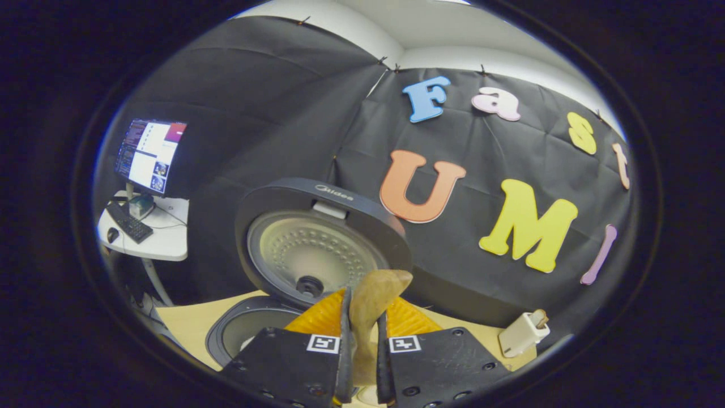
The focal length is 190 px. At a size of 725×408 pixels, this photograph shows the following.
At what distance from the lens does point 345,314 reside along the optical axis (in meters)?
0.10

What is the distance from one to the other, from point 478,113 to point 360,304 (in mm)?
984

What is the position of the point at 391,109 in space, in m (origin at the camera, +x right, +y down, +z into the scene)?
(0.187, -0.758, 0.928)

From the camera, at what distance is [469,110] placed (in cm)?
63.0

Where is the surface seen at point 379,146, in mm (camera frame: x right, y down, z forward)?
(107, -456, 934)

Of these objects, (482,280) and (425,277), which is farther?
(425,277)

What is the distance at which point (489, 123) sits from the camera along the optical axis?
57.0 cm

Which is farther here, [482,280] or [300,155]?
[300,155]

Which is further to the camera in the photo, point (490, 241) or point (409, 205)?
point (409, 205)

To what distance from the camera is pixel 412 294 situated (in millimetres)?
712

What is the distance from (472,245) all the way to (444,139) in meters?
0.54

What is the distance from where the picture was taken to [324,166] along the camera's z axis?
3.247ft

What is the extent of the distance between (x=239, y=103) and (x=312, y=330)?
46.39 inches

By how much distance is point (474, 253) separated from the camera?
59.0 cm

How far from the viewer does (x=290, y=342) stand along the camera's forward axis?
61 millimetres

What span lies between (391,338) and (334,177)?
1.05m

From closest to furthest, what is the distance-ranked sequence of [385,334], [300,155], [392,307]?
[385,334] < [392,307] < [300,155]

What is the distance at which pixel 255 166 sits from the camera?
768mm

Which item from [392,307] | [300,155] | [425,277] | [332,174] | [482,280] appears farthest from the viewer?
[332,174]

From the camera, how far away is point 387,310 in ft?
0.34

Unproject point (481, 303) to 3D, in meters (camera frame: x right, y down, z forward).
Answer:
(0.466, 0.361, 0.537)

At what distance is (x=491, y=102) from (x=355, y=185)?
87.4cm

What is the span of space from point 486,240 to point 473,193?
0.687 feet
